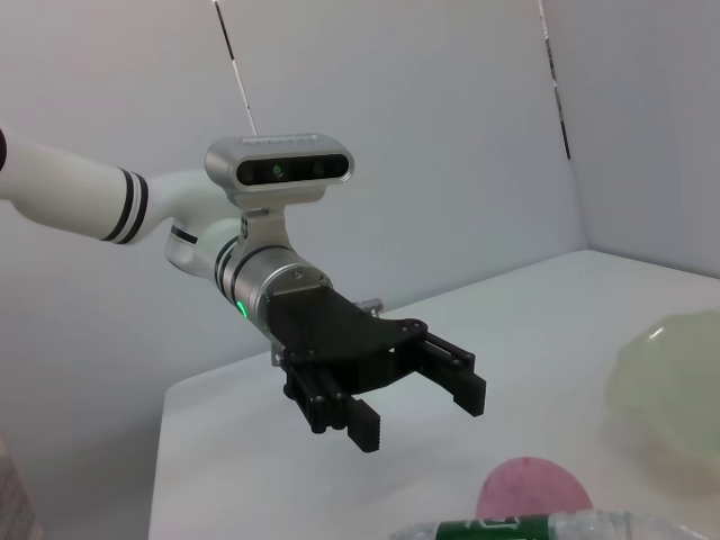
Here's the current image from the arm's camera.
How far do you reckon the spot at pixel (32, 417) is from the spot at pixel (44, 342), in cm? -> 10.0cm
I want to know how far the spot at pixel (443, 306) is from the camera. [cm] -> 89.2cm
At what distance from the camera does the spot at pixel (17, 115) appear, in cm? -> 80.5cm
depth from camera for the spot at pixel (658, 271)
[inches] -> 31.9in
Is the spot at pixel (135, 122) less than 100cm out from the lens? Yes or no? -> yes
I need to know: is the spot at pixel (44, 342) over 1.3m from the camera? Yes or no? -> no
